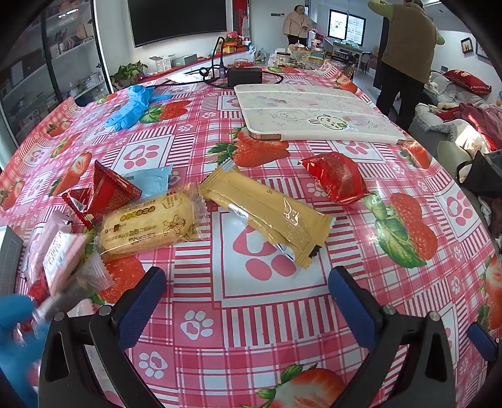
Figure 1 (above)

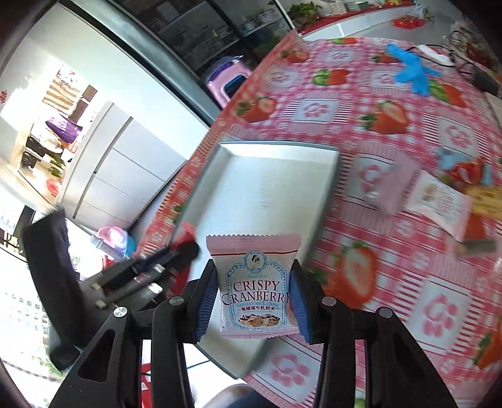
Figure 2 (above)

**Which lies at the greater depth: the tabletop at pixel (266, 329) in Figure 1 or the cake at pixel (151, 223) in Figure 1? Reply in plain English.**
Of the tabletop at pixel (266, 329) in Figure 1 and the cake at pixel (151, 223) in Figure 1, the one sitting further away is the cake.

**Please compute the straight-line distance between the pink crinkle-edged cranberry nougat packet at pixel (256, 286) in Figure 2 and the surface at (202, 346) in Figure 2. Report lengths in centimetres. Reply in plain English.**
Taking depth into account, the pink crinkle-edged cranberry nougat packet at pixel (256, 286) in Figure 2 and the surface at (202, 346) in Figure 2 are 19.0 centimetres apart.

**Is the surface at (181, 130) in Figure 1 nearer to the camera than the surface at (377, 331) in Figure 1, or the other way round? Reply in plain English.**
The nearer to the camera, of the surface at (377, 331) in Figure 1 and the surface at (181, 130) in Figure 1, is the surface at (377, 331) in Figure 1.

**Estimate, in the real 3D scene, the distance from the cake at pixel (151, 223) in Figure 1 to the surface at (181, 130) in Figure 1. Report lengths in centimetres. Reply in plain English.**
From the cake at pixel (151, 223) in Figure 1 to the surface at (181, 130) in Figure 1 it is 14.8 centimetres.

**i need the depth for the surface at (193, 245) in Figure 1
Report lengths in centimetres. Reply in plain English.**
From where the picture was taken, the surface at (193, 245) in Figure 1 is about 12.4 centimetres away.

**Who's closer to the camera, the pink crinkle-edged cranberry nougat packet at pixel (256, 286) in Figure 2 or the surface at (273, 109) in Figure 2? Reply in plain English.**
From the camera's viewpoint, the closer of the pink crinkle-edged cranberry nougat packet at pixel (256, 286) in Figure 2 and the surface at (273, 109) in Figure 2 is the pink crinkle-edged cranberry nougat packet at pixel (256, 286) in Figure 2.

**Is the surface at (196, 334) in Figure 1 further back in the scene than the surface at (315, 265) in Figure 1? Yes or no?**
No.

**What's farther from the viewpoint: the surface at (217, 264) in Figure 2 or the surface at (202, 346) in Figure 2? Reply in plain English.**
Seen from the camera, of the surface at (217, 264) in Figure 2 and the surface at (202, 346) in Figure 2 the further one is the surface at (202, 346) in Figure 2.

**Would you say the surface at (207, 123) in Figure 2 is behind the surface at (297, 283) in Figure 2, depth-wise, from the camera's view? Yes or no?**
Yes.

